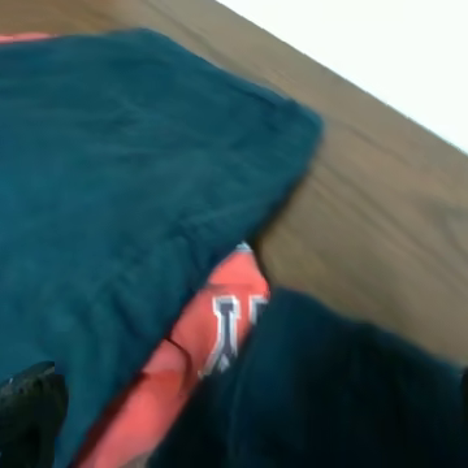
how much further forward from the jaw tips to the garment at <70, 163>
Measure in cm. 15.3
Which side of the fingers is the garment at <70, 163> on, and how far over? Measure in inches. left 4.2
